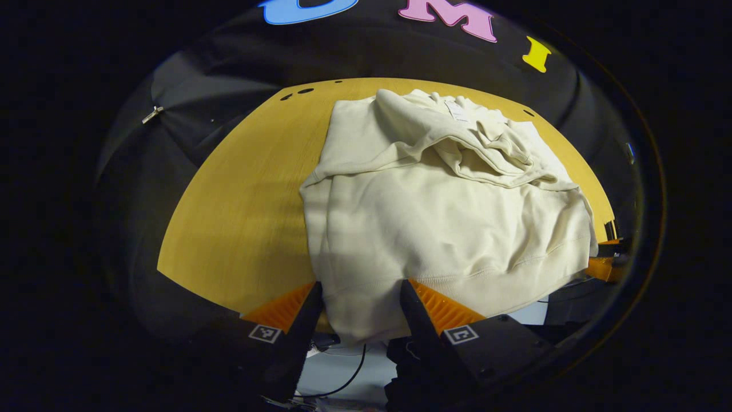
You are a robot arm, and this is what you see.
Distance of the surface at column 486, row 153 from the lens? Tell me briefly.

Along the camera's viewing axis, the surface at column 486, row 153 is 15.8 cm out.

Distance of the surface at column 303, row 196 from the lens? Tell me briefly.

Along the camera's viewing axis, the surface at column 303, row 196 is 19.5 cm out.

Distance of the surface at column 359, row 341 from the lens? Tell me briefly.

Along the camera's viewing axis, the surface at column 359, row 341 is 11.0 cm out.

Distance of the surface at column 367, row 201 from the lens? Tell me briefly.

Along the camera's viewing axis, the surface at column 367, row 201 is 18.2 cm out.

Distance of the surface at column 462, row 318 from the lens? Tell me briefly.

Along the camera's viewing axis, the surface at column 462, row 318 is 7.6 cm out.

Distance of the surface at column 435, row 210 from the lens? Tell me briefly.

Along the camera's viewing axis, the surface at column 435, row 210 is 16.8 cm out.

